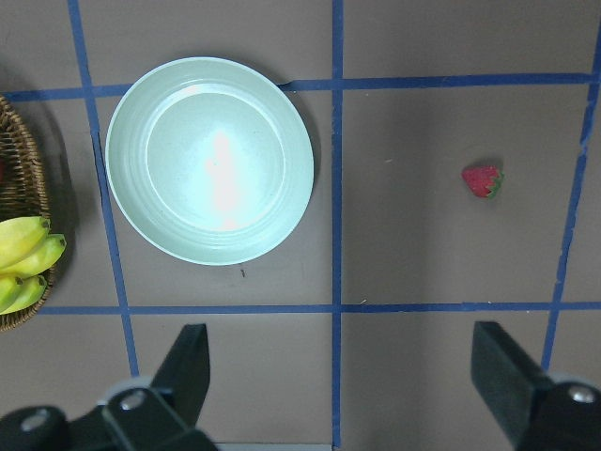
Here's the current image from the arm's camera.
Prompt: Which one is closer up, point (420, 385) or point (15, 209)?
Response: Point (15, 209)

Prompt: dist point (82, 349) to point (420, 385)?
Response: 39.8 cm

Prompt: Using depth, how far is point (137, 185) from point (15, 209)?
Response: 13.6 cm

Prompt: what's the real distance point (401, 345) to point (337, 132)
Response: 25.1 cm

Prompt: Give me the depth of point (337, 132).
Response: 42.4 cm

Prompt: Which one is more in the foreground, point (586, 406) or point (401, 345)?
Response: Point (586, 406)

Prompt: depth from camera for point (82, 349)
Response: 51.3 cm

